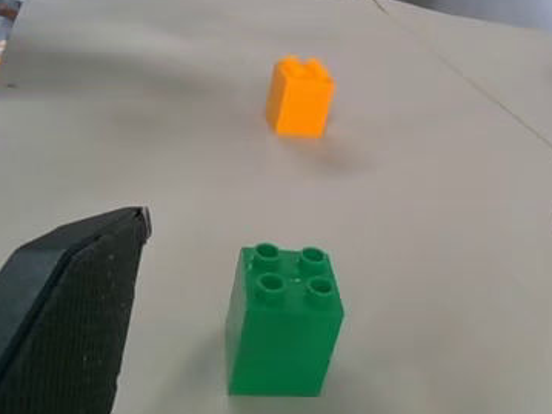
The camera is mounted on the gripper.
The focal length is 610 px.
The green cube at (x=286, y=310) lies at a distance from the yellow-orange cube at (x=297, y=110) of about 20 centimeters.
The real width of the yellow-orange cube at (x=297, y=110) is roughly 4 centimeters.
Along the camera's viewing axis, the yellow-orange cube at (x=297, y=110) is 37 centimeters out.
